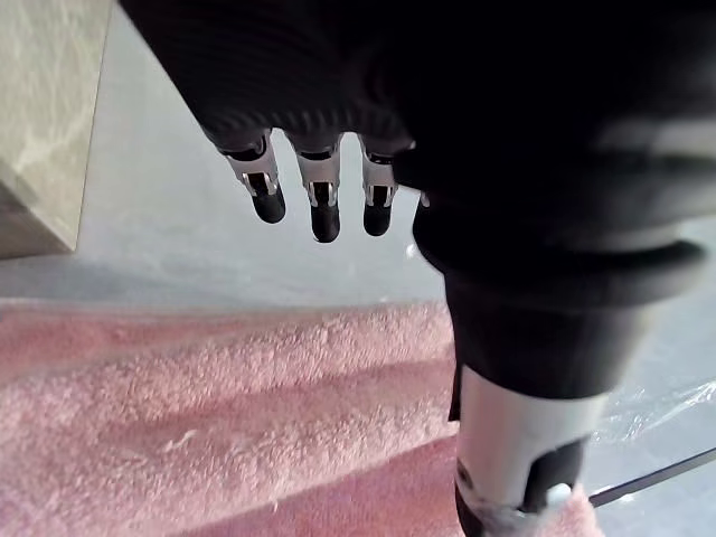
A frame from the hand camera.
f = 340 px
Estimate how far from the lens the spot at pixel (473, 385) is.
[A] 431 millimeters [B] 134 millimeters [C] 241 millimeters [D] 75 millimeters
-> [D]
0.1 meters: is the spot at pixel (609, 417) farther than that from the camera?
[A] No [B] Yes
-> [B]
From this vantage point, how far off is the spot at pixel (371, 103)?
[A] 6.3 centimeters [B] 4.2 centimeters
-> [A]
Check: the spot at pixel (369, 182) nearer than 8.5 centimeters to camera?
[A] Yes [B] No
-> [B]
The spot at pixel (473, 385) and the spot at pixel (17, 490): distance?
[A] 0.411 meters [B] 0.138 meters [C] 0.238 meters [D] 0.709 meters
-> [B]
